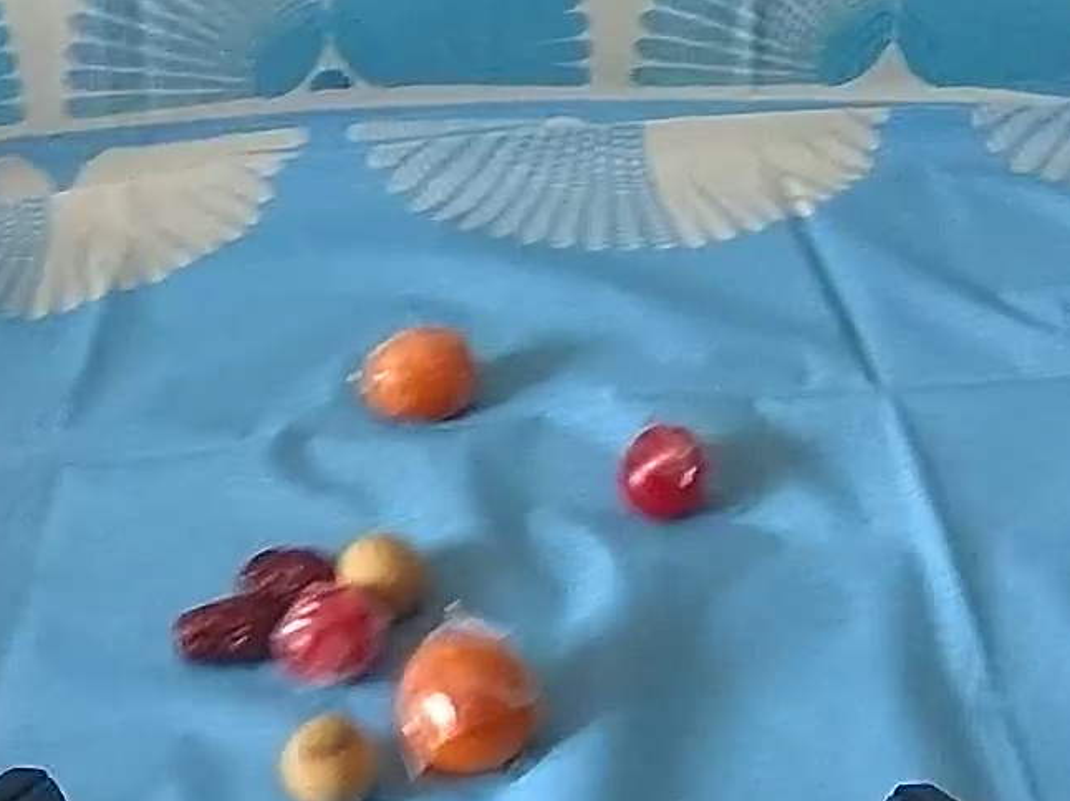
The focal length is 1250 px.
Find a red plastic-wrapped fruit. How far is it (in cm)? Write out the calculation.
Position in the image: (332, 631)
Edges: (299, 680), (363, 590)
Size in pixels = sqrt((363 - 299)**2 + (680 - 590)**2) = 110 px
Real size ~ 3.3 cm
Distance = focal length * real size / size in pixels = 1250 * 3.3 / 110 = 37.5 cm
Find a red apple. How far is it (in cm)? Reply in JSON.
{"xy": [663, 467], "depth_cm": 40.6}
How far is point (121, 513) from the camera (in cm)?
44.3
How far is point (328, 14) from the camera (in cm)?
61.1
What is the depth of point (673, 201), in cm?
56.7
